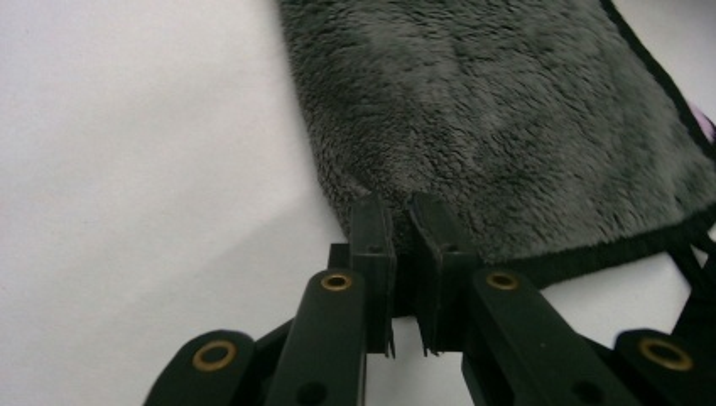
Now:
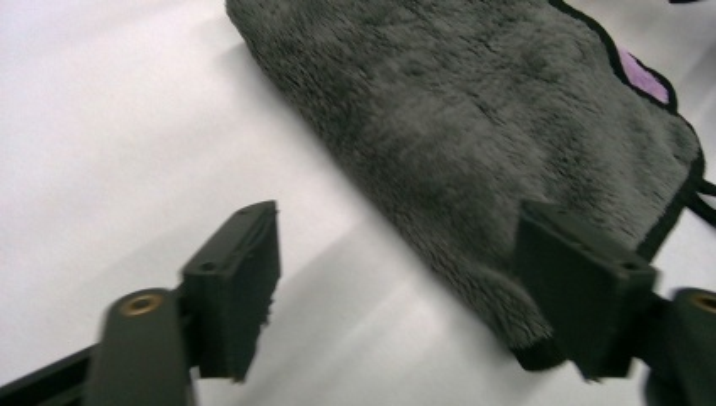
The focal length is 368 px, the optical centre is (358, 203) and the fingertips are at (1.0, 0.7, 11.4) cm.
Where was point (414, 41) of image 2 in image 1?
out of view
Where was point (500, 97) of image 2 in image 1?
[488, 50]
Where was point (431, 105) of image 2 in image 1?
[402, 28]
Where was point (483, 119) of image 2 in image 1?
[452, 62]
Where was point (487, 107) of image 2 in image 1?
[464, 52]
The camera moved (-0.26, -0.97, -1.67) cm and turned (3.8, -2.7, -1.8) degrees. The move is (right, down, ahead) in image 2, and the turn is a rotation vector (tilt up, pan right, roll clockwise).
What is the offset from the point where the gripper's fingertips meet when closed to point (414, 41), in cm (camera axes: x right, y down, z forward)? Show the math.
Match in image 1: out of view, so can't triangulate
Estimated depth ~ 17.2 cm
Right of the camera = (x - centre x) * depth / focal length = (414 - 358) * 17.2 / 368 = 2.6 cm
Down from the camera = (y - centre y) * depth / focal length = (41 - 203) * 17.2 / 368 = -7.6 cm
Offset = (right, down, depth) - fingertips = (2.6, -7.6, 17.2) - (1.0, 0.7, 11.4) = (1.6, -8.3, 5.8) cm
Between the fingers? no
